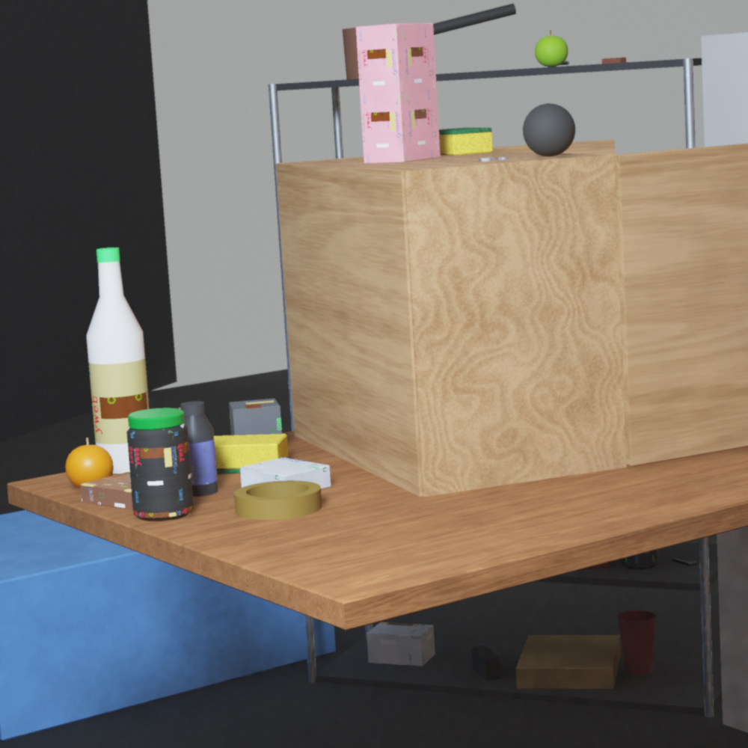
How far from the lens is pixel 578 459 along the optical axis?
231.5 cm

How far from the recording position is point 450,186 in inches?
86.85

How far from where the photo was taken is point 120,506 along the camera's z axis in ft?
7.48

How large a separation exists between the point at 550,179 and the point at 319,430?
53.9 cm

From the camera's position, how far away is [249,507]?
7.154 feet

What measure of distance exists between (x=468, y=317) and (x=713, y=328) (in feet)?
1.14

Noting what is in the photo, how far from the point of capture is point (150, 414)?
219.9cm

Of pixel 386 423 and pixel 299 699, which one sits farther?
pixel 299 699

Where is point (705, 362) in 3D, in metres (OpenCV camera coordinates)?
(0.426, -0.015, 2.367)

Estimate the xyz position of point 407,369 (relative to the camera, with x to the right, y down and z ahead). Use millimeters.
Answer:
(40, -5, 2239)

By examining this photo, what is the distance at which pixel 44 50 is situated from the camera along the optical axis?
6751mm

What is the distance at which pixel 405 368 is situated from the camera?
224.3cm

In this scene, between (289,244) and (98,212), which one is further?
(98,212)

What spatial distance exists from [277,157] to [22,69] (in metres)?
3.35

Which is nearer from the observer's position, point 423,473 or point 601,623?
point 423,473

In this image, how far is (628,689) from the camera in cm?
350.2

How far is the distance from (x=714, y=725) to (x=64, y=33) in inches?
173.24

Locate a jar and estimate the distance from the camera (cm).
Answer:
(159, 464), 218.2 cm
